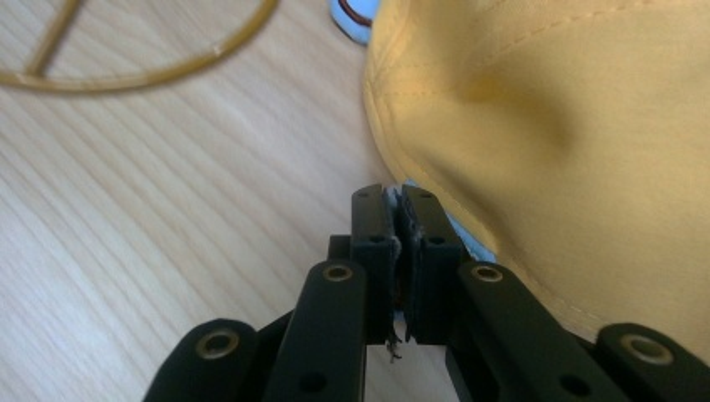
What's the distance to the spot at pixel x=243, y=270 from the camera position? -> Close to 5.0 in.
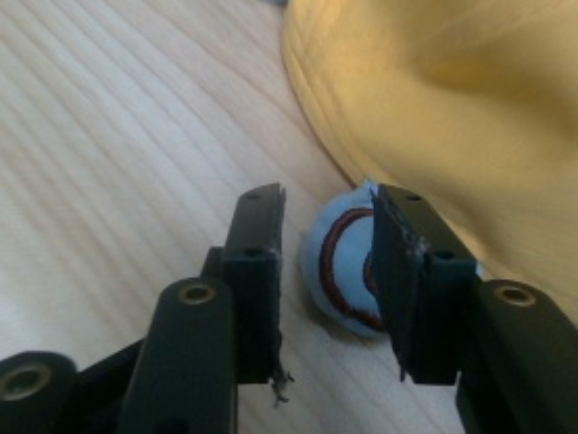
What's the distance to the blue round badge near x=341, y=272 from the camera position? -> Close to 4.2 in.
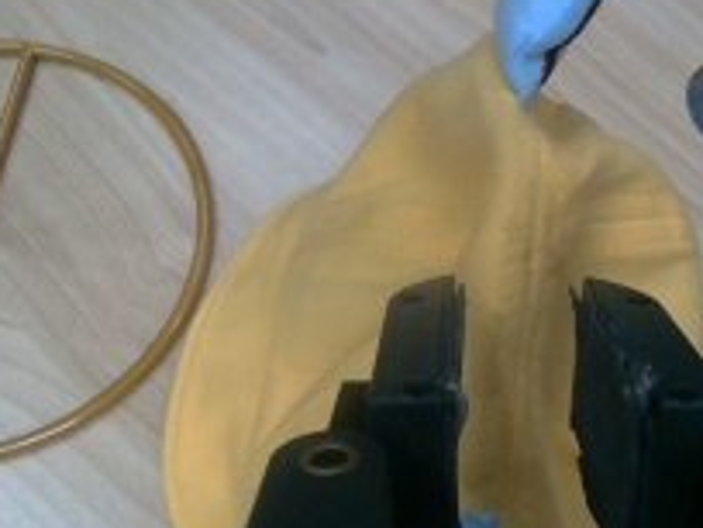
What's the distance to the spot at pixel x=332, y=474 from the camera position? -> Close to 2.7 in.
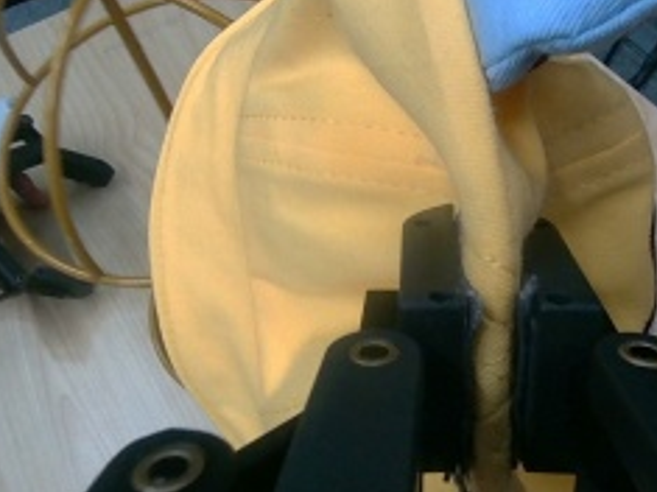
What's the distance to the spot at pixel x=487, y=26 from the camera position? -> Close to 3.1 in.
